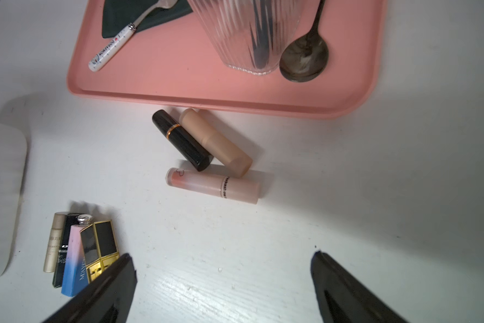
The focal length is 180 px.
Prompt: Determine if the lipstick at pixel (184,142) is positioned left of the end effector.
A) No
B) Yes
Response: B)

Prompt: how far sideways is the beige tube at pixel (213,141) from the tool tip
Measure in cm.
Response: 1.0 centimetres to the left.

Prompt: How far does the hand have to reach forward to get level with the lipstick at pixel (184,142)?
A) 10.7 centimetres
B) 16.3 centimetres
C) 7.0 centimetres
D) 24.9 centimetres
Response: A)

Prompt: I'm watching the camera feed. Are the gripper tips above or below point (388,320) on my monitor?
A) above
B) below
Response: A)

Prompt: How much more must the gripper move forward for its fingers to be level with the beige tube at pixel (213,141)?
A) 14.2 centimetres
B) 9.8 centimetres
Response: B)

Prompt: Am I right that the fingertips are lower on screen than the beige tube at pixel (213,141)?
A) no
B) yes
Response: B)

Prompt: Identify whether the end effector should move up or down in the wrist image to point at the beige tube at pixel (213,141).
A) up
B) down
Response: A)

